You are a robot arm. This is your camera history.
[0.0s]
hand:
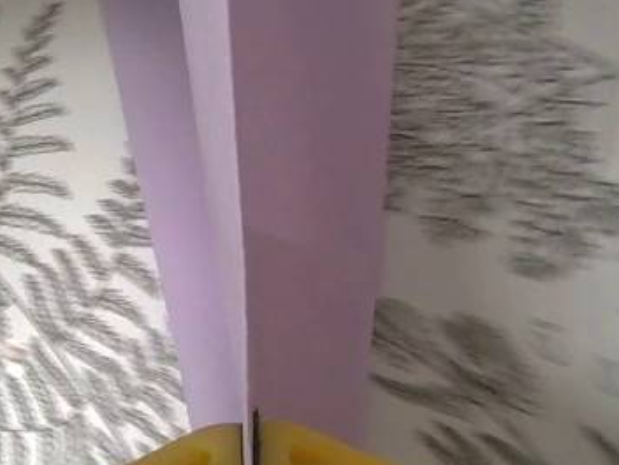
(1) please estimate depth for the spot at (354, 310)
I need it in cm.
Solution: 12.1 centimetres
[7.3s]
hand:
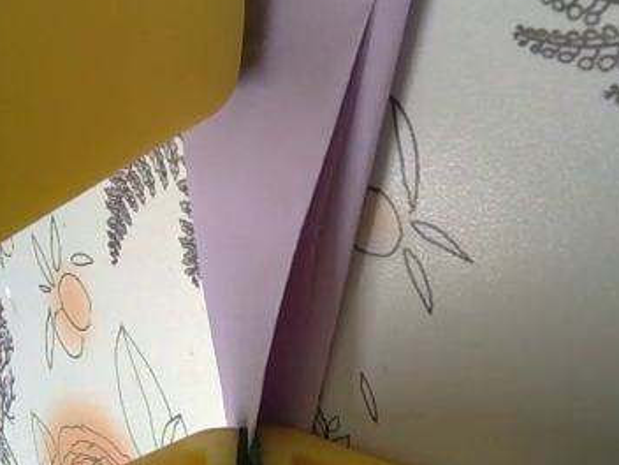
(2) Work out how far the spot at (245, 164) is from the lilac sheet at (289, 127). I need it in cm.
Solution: 0.9 centimetres
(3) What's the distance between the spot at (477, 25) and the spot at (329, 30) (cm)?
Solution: 1.5 centimetres
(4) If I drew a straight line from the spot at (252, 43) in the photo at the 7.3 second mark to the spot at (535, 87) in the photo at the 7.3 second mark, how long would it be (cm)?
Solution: 3.2 centimetres
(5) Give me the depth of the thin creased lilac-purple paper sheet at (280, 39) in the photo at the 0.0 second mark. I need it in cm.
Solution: 12.1 centimetres
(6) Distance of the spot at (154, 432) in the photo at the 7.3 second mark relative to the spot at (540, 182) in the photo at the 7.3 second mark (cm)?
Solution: 7.8 centimetres
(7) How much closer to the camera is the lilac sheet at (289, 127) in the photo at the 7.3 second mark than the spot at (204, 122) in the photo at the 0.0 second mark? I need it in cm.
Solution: 5.1 centimetres
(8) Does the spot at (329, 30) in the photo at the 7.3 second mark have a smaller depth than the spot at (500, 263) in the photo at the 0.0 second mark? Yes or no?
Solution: yes
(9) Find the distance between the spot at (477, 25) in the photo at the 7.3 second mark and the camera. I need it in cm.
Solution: 6.4 centimetres
